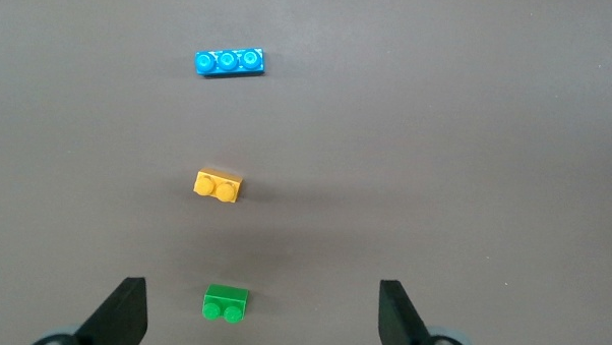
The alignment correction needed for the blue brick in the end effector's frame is 0.076 m to the left and 0.133 m up.
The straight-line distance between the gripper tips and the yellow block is 0.411 m.
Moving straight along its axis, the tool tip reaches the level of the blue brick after 0.390 m.
